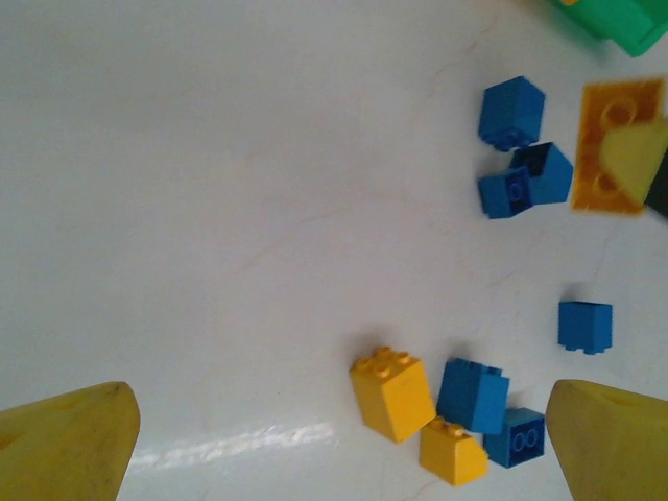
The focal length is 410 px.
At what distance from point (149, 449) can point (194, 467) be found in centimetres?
2.4

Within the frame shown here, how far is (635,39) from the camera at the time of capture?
37.5cm

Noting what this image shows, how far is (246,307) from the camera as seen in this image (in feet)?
0.696

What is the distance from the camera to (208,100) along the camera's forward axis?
7.91 inches

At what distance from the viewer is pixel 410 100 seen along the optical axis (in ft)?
0.896

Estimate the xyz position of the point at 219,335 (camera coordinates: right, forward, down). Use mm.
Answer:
(-57, 204, 43)

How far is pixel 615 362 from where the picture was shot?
431 millimetres

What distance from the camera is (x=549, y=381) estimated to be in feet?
1.191

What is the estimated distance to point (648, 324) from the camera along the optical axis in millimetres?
475

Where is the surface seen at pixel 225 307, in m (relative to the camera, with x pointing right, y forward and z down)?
(-0.054, 0.206, 0.029)

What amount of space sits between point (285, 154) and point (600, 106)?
0.156 m

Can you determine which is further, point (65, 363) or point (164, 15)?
point (164, 15)

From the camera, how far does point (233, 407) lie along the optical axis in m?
0.208

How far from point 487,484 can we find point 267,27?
1.164 ft

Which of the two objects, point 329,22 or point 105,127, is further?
point 329,22

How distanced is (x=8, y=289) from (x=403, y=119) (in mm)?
229

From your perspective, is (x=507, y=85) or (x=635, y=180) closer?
(x=635, y=180)
